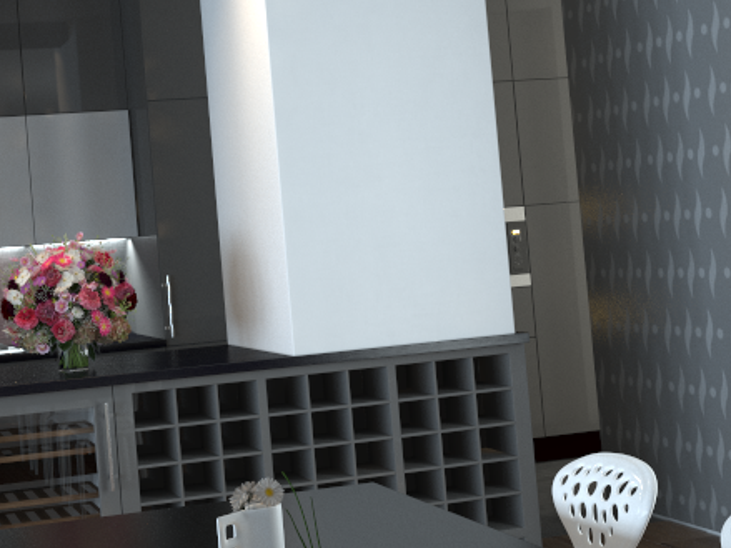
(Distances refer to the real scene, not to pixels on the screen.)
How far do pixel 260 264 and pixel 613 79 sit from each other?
1.97m

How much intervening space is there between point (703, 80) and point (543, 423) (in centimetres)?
294

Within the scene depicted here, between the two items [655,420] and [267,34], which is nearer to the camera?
[267,34]

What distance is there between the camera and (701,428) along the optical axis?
6.50m

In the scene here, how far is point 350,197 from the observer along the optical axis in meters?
5.82

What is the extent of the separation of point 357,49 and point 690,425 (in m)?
2.22

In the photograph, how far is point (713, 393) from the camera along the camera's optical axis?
21.0 ft

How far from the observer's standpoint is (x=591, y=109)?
23.3 ft

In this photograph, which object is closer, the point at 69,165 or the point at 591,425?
the point at 69,165

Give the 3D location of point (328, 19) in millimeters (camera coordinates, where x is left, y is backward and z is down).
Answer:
(143, -5787, -1003)

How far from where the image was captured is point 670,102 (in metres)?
6.47

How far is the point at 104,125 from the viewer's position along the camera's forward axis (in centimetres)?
815

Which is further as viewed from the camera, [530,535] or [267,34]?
[530,535]

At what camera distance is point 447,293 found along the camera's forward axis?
19.5ft

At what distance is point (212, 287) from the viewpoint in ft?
26.1

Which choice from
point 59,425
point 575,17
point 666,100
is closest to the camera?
point 59,425

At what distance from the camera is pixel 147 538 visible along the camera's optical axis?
11.2 feet

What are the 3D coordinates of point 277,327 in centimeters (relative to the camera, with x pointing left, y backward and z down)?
(35, -591, 21)

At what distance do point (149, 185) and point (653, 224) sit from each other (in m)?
2.74

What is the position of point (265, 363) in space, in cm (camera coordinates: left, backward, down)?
(39, -569, 34)

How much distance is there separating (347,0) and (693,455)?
2.49 metres

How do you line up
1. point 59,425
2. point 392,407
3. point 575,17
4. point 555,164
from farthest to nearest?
point 555,164, point 575,17, point 392,407, point 59,425

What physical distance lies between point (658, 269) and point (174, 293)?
2.59 m
